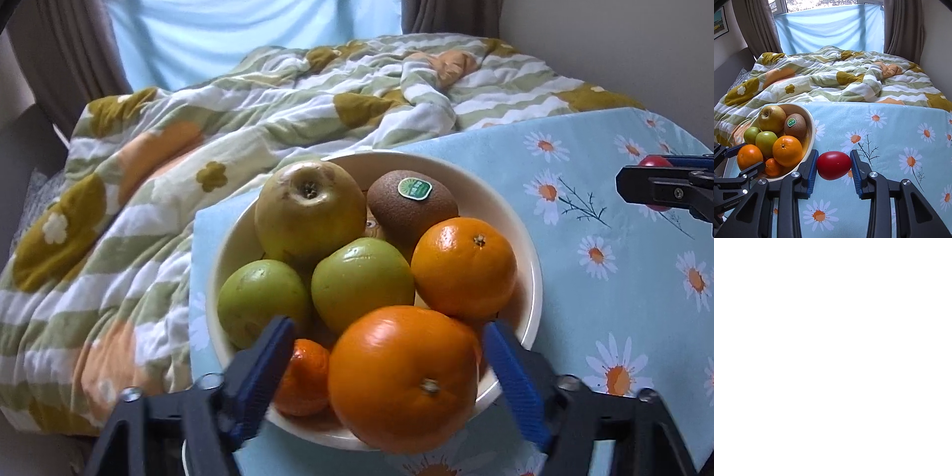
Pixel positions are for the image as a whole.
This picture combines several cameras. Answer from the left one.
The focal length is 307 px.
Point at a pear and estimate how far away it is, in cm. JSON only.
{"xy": [308, 210], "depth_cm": 16.0}
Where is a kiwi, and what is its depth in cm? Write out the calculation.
Position in the image: (413, 202)
Opposite edges: (383, 230), (435, 179)
Span in pixels = sqrt((435 - 383)^2 + (230 - 179)^2) = 73 px
Physical span ≈ 4.7 cm
Distance = focal length * physical span / span in pixels = 307 * 4.7 / 73 = 19.8 cm
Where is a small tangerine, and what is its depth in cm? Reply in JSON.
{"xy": [304, 376], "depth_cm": 11.8}
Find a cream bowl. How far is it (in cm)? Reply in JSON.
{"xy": [530, 279], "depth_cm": 15.8}
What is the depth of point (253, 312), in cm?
13.5
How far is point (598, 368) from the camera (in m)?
0.15
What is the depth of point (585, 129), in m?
0.31
